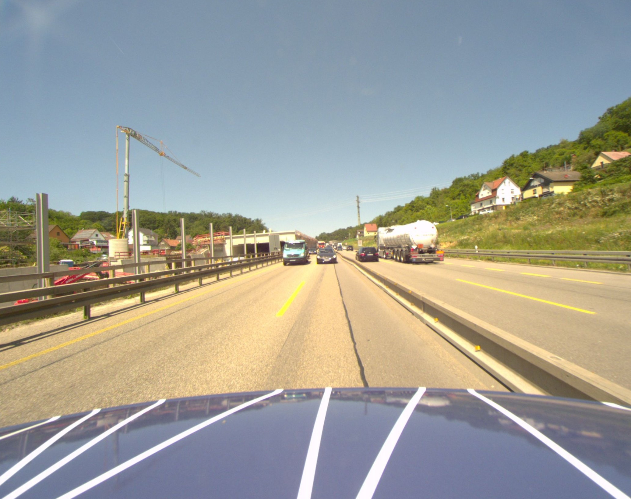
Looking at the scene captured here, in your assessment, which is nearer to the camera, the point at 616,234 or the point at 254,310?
the point at 254,310

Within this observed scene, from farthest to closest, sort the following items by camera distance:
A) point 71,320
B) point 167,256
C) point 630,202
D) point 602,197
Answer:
point 167,256, point 602,197, point 630,202, point 71,320

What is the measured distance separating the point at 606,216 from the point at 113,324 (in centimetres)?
4652

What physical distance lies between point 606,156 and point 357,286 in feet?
323

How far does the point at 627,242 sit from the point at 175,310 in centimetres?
2378

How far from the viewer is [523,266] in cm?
1651

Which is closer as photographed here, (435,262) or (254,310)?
(254,310)

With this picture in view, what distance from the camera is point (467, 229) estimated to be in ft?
177

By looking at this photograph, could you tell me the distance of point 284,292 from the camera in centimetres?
1044

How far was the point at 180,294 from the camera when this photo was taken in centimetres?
1114

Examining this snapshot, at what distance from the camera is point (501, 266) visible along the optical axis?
1761cm

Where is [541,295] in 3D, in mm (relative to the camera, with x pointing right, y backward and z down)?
(6722, -7906, 1379)

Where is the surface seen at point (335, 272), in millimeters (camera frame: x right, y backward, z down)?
(1302, -17319, 1443)

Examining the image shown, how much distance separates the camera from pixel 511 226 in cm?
3949

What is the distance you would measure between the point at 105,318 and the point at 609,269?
2003 centimetres

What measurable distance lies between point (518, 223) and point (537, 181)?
134ft

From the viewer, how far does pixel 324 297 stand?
9005 mm

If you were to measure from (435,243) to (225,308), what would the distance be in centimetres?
1605

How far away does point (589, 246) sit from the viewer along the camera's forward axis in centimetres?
1766

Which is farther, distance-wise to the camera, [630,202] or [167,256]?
[167,256]

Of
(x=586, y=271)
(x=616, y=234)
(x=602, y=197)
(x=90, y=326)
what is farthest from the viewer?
(x=602, y=197)

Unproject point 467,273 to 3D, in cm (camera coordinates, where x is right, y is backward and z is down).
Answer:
(811, -1433, 127)

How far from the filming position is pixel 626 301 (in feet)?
22.7
